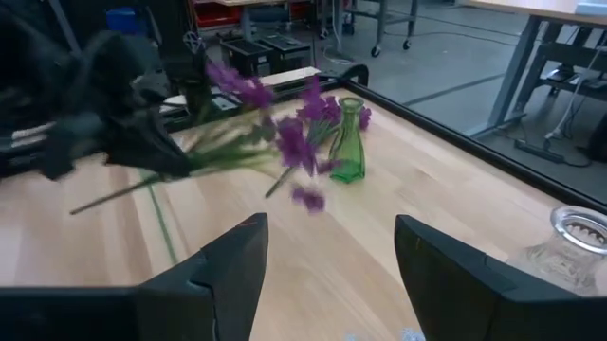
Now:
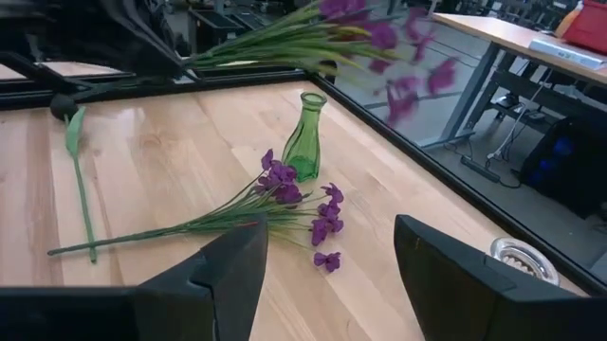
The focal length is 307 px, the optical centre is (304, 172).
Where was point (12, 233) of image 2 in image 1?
[112, 253]
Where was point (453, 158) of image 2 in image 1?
[506, 143]
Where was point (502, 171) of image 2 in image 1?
[565, 151]
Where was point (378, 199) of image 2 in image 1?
[429, 190]
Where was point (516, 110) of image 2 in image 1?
[572, 82]
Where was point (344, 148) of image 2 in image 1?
[387, 146]
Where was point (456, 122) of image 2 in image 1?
[503, 106]
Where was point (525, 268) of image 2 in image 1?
[594, 235]
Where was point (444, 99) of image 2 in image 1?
[486, 84]
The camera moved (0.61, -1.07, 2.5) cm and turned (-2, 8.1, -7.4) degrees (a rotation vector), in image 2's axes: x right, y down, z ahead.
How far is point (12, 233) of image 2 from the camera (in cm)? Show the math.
Same point in image 1: (112, 253)
Lens distortion: small
Corrected for the turn = (112, 253) rotated by (2, -8.1, 7.4) degrees = (38, 219)
Parallax in x = 38 − 12 = 26 px
Pixels from centre = 38 − 304 = -266 px
Depth = (focal length × move right − pixels from centre × move ahead) ÷ parallax = (307 × 0.61 − (-266) × 2.5) ÷ 26 = (187.27 − (-665)) ÷ 26 = 852.27 ÷ 26 = 32.8 cm
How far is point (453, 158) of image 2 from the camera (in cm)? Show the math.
Same point in image 1: (506, 143)
Lens distortion: small
Corrected for the turn = (506, 143) rotated by (2, -8.1, 7.4) degrees = (452, 156)
Parallax in y = 156 − 158 = -2 px, too small to triangulate
Estimated depth ≈ 229.5 cm
